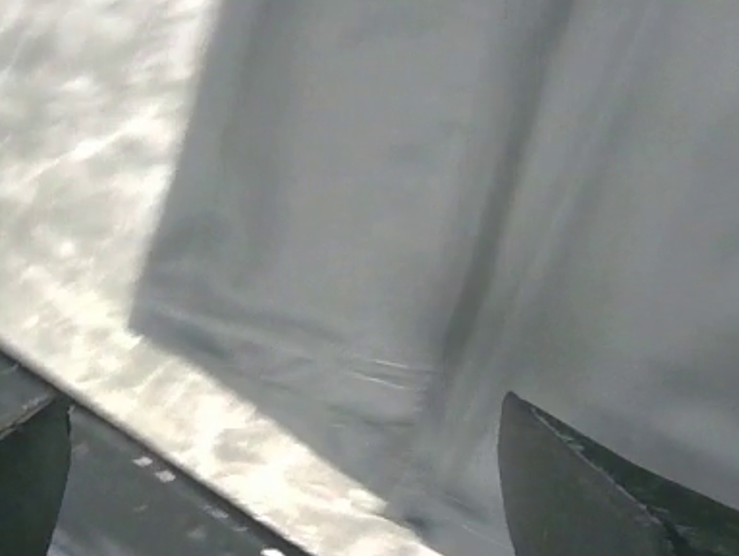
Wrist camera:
Q1. Camera-to-point 118,373 range?
A) 28.7 cm B) 13.1 cm C) 42.4 cm D) 19.4 cm
A1. A

Q2. Distance of point 548,136 relative to point 118,373?
A) 70.7 cm B) 9.0 cm C) 35.6 cm D) 17.9 cm
A2. D

Q3. How long would a straight line from point 716,541 to point 232,60 be?
A) 21.6 cm B) 81.2 cm C) 11.1 cm D) 41.8 cm
A3. A

Q4. Please tell me the depth of point 575,103 as seen from the camera.
A) 44.2 cm B) 21.6 cm
A4. B

Q5. the depth at point 184,497?
A) 19.3 cm B) 28.1 cm
A5. B

Q6. Measure the straight-line distance from point 575,103 to point 184,497.
A) 19.4 cm B) 34.3 cm
A6. A

Q7. How far is point 716,541 from me, looking through this camera?
A) 17.6 cm B) 8.1 cm
A7. B

